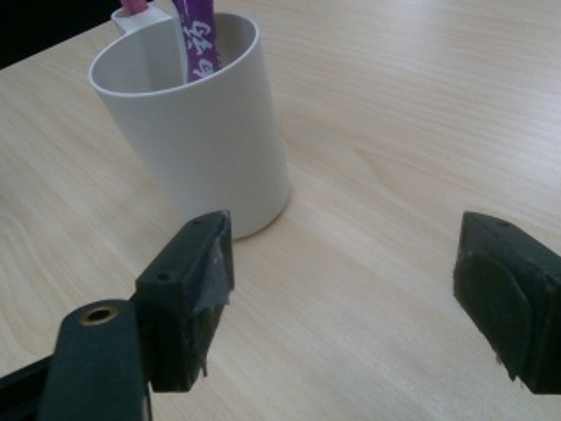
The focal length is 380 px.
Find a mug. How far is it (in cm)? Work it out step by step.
Location: (202, 132)
Edges: (129, 140), (274, 112)
Size in pixels = sqrt((274 - 129)^2 + (140 - 112)^2) = 148 px
Real size ≈ 6.5 cm
Depth = focal length * real size / size in pixels = 380 * 6.5 / 148 = 16.7 cm
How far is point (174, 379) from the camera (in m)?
0.070
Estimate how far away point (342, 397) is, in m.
0.152
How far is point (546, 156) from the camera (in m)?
0.223
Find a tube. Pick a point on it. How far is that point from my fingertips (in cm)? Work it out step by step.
Where the fingertips would meet: at (339, 232), depth ≈ 11.2 cm
Tube: at (200, 34), depth ≈ 16.0 cm
Ahead = object depth - fingertip depth = 16.0 - 11.2 = 4.8 cm
Right of the fingertips ≈ -5.5 cm
Down from the fingertips ≈ -8.1 cm
Total distance = sqrt(ahead^2 + right^2 + down^2) = sqrt(4.8^2 + (-5.5)^2 + (-8.1)^2) = 10.9 cm
